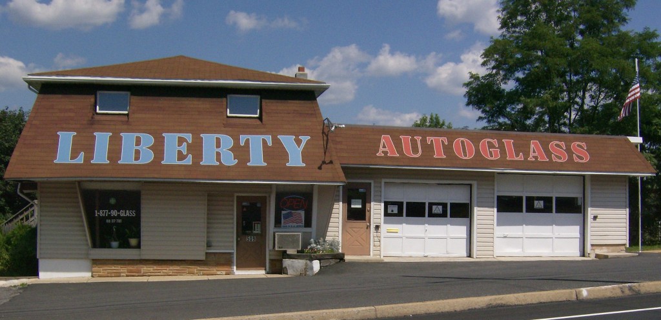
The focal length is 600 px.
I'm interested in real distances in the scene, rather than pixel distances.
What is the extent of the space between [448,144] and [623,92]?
16.4m

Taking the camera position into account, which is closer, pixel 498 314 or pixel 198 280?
pixel 498 314

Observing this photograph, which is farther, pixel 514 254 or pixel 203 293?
pixel 514 254

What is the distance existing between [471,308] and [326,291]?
2823 mm

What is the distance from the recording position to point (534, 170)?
17.7m

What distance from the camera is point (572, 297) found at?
10.9 meters

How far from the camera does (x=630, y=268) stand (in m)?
14.7

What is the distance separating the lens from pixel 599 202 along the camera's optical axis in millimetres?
18719

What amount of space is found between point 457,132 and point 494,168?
1.56m

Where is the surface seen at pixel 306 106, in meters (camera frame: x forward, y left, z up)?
(16.52, 0.67, 1.49)

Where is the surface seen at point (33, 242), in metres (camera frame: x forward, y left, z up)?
(16.84, 8.35, -2.33)

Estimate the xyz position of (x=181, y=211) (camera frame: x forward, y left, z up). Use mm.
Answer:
(15250, 3792, -1308)

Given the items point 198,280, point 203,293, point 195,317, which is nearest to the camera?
point 195,317

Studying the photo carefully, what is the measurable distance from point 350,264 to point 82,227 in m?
6.94

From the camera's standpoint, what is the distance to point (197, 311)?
389 inches

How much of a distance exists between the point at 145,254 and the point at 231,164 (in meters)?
3.17

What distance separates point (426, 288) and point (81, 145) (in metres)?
9.18

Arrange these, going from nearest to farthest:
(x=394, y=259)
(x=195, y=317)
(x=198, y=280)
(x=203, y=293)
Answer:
1. (x=195, y=317)
2. (x=203, y=293)
3. (x=198, y=280)
4. (x=394, y=259)

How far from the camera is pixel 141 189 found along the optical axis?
15180 millimetres

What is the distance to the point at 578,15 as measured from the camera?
3212 cm

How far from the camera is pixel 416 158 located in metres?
17.2

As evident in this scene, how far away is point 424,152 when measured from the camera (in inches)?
684
